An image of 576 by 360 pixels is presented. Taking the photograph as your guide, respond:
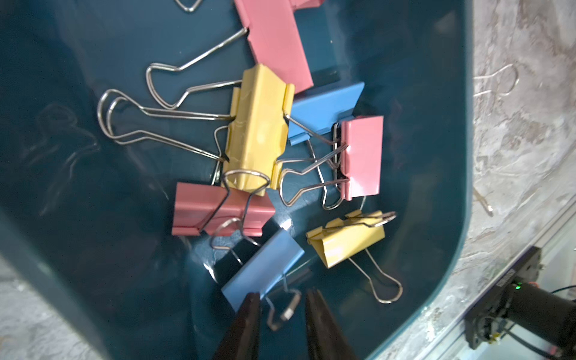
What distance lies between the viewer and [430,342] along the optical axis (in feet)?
0.892

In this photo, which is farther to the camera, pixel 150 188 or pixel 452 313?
pixel 452 313

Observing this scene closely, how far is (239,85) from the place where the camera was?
10.9cm

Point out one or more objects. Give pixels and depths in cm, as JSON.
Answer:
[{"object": "storage box", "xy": [436, 140], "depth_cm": 10.7}, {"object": "blue binder clip", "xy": [264, 268], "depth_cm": 12.0}]

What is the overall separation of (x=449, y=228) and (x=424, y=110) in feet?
0.222

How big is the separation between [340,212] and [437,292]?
0.235 feet

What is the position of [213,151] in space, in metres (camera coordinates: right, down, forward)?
(-0.038, -0.017, 0.110)

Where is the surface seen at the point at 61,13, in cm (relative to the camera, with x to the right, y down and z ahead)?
(-8.5, -6.1, 7.7)

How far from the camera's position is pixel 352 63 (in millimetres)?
123

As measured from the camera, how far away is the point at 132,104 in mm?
92

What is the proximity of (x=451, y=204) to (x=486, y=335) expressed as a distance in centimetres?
35.4

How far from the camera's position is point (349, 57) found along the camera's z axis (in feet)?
0.402

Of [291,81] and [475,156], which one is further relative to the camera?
[475,156]

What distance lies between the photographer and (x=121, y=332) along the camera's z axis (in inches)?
2.43

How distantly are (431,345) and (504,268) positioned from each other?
0.179m

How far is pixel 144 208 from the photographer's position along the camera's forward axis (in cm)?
9.6

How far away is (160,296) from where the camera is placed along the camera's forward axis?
0.085 meters

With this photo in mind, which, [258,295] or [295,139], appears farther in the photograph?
[295,139]
